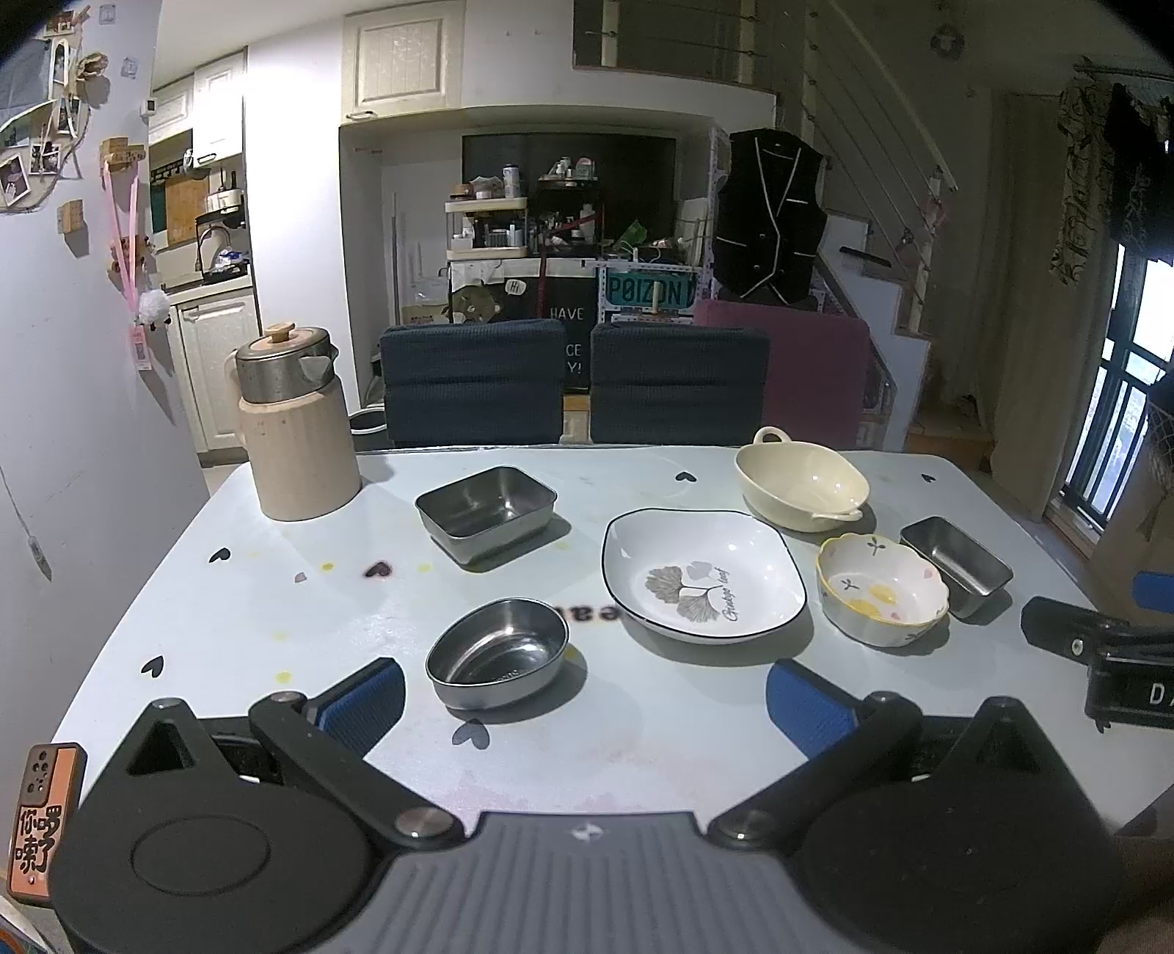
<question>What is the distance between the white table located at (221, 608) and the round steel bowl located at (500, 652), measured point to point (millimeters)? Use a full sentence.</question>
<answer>The white table located at (221, 608) and the round steel bowl located at (500, 652) are 317 mm apart.</answer>
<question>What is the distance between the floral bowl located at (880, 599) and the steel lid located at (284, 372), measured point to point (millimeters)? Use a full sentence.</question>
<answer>The floral bowl located at (880, 599) and the steel lid located at (284, 372) are 704 mm apart.</answer>
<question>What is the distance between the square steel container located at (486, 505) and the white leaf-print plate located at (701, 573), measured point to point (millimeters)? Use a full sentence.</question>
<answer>The square steel container located at (486, 505) and the white leaf-print plate located at (701, 573) are 264 mm apart.</answer>
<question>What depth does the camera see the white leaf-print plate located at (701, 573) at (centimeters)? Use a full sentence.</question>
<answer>From where the picture was taken, the white leaf-print plate located at (701, 573) is about 56.4 cm away.</answer>
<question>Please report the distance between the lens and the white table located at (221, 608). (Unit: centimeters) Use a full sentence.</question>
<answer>From the viewpoint of this photo, the white table located at (221, 608) is 49.0 cm away.</answer>
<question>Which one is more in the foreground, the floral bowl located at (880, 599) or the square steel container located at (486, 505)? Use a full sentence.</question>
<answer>Between the floral bowl located at (880, 599) and the square steel container located at (486, 505), the one closer to the camera is the floral bowl.</answer>
